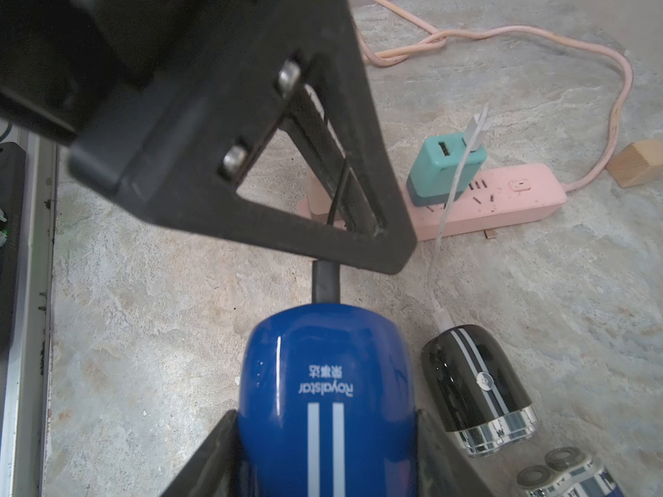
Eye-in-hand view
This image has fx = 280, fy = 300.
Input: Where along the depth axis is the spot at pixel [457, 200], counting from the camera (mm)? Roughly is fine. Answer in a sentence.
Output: The camera is 239 mm from the spot at pixel [457, 200].
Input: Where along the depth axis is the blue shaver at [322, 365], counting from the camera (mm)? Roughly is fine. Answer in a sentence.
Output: The camera is 76 mm from the blue shaver at [322, 365].
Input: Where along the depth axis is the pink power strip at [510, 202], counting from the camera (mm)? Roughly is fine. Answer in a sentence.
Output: The camera is 241 mm from the pink power strip at [510, 202].
